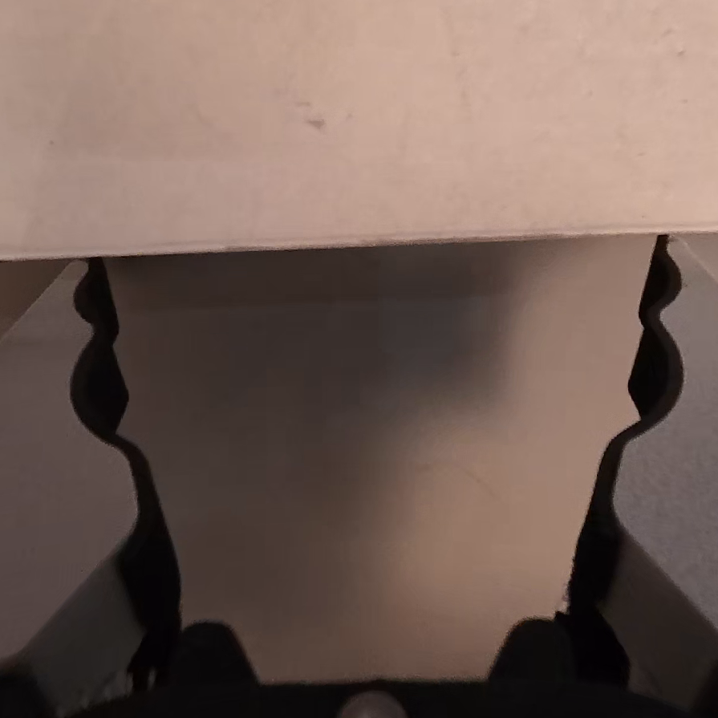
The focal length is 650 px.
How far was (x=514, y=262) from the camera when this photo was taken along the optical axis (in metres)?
0.160

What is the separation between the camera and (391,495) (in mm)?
172

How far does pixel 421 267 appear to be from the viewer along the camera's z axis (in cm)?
15.9

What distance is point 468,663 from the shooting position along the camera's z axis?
184mm

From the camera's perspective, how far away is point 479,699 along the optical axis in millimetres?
56

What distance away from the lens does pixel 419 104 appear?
98mm
